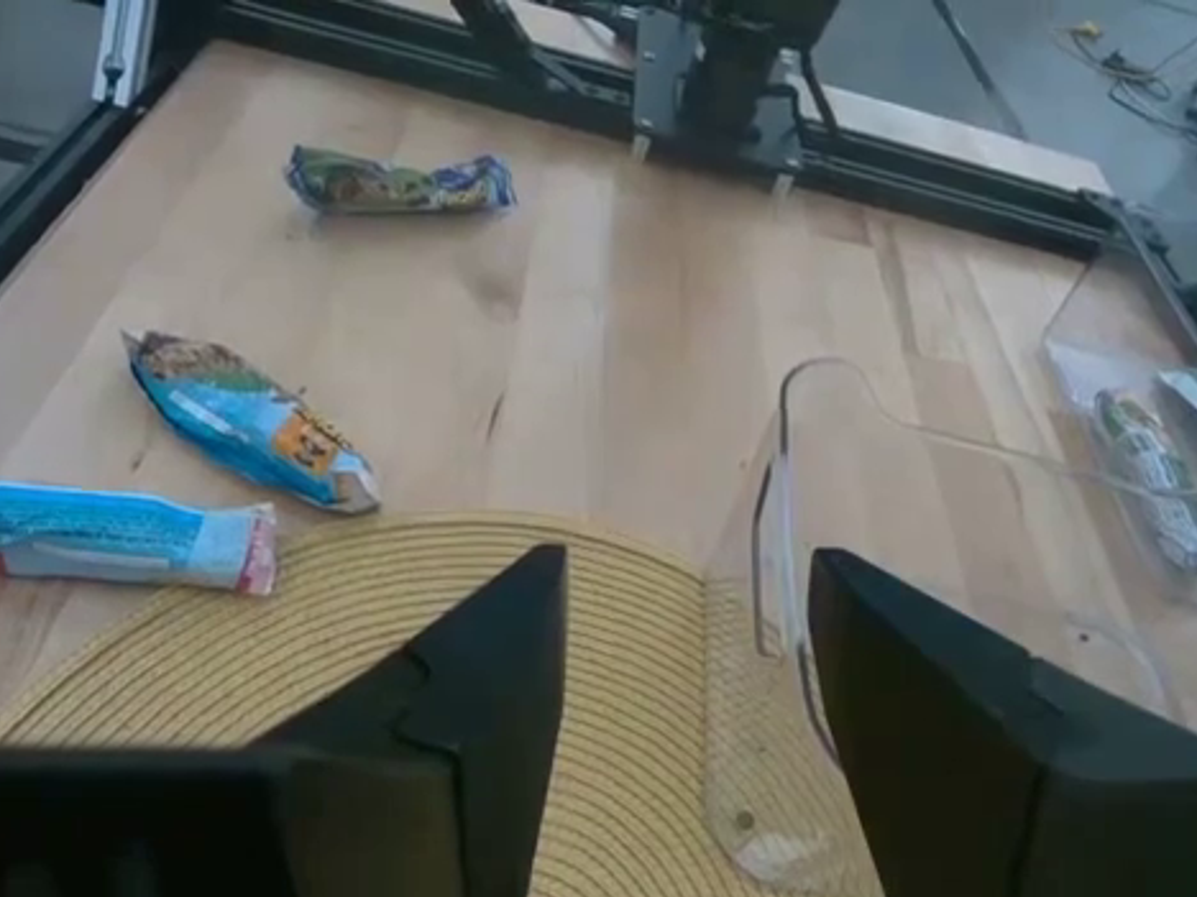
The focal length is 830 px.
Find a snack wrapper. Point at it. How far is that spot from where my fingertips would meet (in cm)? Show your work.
Where the fingertips would meet: at (689, 598), depth: about 10.9 cm
Snack wrapper: at (231, 410), depth: about 33.5 cm
Forward = object depth - fingertip depth = 33.5 - 10.9 = 22.6 cm
Right of the fingertips: about -16.5 cm
Down from the fingertips: about -3.8 cm
Distance = sqrt(forward^2 + right^2 + down^2) = sqrt(22.6^2 + (-16.5)^2 + (-3.8)^2) = 28.2 cm
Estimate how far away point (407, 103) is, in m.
0.56
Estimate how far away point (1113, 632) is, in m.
0.41
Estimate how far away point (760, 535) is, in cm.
28.4
